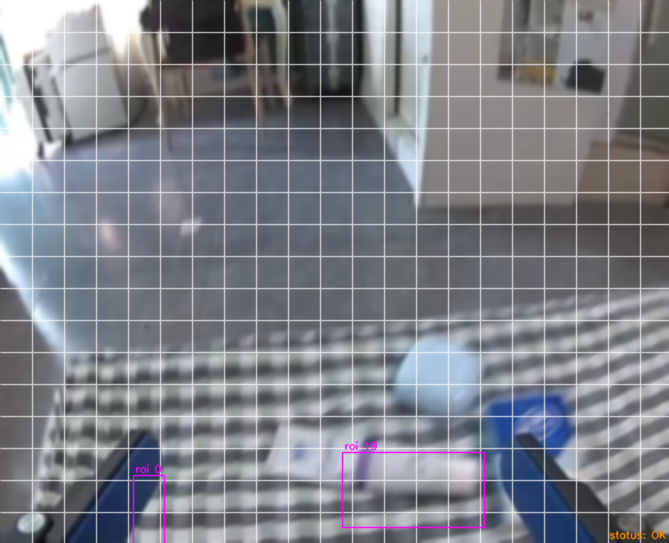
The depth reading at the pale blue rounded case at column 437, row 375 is 0.232 meters.
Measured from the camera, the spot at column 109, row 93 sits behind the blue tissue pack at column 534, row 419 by 1.790 meters.
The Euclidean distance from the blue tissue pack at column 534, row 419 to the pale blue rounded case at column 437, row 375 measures 0.064 meters.
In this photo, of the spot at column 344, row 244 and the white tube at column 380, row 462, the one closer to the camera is the white tube at column 380, row 462.
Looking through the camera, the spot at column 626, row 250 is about 1.172 meters away.
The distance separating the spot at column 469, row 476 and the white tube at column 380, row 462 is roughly 0.049 meters.
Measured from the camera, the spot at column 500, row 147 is 1.192 meters away.
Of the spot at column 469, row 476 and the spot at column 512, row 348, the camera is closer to the spot at column 469, row 476.
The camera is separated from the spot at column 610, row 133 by 1.207 meters.
